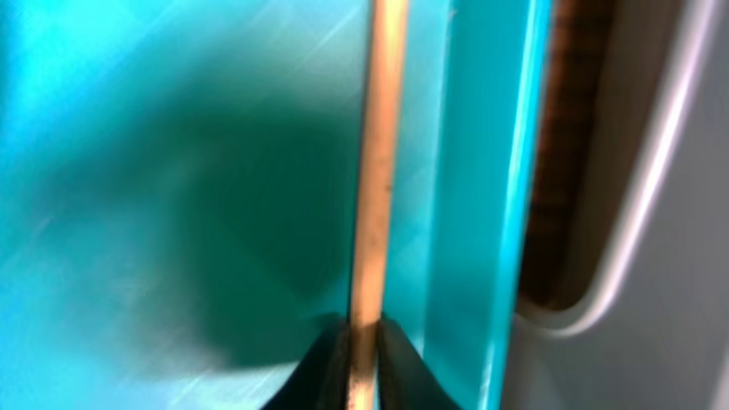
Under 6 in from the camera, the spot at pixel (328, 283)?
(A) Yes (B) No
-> (A) Yes
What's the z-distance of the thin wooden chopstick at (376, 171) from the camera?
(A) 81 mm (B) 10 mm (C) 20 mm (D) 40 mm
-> (A) 81 mm
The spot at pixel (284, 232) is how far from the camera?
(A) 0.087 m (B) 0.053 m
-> (A) 0.087 m
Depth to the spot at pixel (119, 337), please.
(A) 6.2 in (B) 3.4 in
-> (B) 3.4 in
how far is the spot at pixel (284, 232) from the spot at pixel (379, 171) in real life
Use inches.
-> 1.1 in
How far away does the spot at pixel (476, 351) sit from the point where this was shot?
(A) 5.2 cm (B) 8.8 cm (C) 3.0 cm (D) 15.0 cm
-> (B) 8.8 cm
